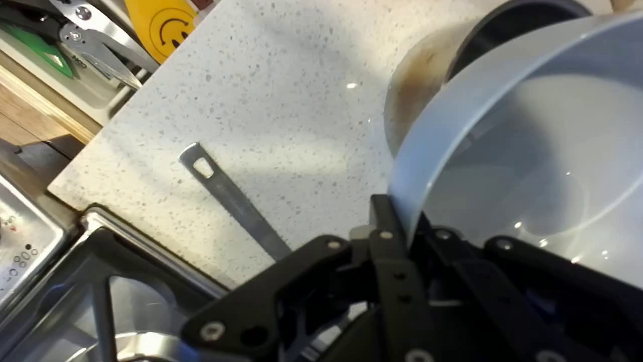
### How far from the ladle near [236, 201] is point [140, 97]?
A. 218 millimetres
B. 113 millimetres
B. 113 millimetres

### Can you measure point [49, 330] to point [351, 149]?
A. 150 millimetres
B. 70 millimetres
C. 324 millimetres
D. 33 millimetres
C. 324 millimetres

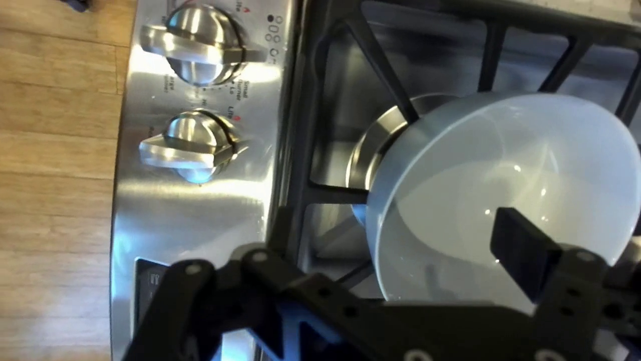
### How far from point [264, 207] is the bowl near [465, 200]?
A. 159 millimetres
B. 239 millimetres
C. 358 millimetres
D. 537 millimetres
A. 159 millimetres

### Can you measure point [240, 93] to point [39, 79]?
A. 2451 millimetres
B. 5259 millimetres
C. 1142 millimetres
C. 1142 millimetres

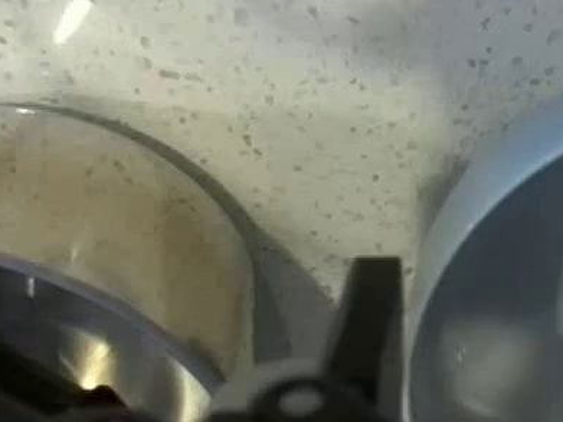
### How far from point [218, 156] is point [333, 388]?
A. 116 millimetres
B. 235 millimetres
B. 235 millimetres

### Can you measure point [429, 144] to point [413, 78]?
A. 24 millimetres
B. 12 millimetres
A. 24 millimetres

